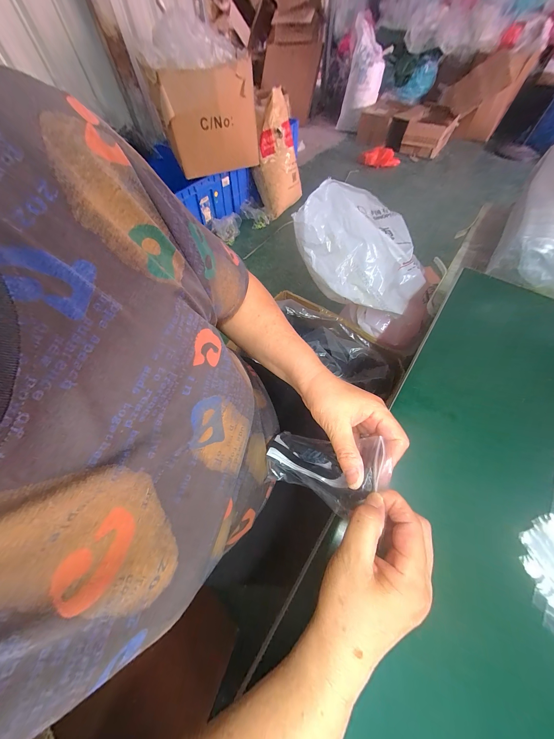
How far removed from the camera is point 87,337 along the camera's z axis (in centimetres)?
13.1

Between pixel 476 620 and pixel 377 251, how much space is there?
788 mm

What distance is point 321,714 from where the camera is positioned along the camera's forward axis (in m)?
0.153

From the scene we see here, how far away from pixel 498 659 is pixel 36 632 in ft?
1.184

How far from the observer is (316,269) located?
786 mm

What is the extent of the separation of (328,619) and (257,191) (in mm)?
2531

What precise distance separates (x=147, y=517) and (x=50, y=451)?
0.083 meters

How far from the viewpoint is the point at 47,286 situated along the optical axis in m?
0.121

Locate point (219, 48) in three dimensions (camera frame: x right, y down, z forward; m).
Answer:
(-0.304, -1.706, 1.269)

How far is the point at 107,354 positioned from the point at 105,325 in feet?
0.057

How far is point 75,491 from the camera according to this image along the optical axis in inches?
4.75

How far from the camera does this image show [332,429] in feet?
0.810

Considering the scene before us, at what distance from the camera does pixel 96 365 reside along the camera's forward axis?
135 millimetres

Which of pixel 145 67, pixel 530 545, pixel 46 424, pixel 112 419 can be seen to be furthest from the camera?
pixel 145 67

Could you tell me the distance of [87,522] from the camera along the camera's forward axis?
0.137m

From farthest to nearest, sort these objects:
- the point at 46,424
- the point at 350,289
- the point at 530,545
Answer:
the point at 350,289, the point at 530,545, the point at 46,424

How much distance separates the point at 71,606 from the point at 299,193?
2.758 m

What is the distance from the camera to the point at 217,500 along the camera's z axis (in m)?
0.222

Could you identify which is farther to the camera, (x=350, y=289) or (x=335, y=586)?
(x=350, y=289)

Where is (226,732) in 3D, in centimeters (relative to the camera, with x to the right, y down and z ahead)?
(-3.4, 24.8, 16.3)

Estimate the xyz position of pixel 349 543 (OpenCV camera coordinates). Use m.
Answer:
(0.059, 0.140, 0.192)

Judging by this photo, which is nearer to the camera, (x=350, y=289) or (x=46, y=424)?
(x=46, y=424)

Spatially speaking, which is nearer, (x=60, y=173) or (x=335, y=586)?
(x=60, y=173)
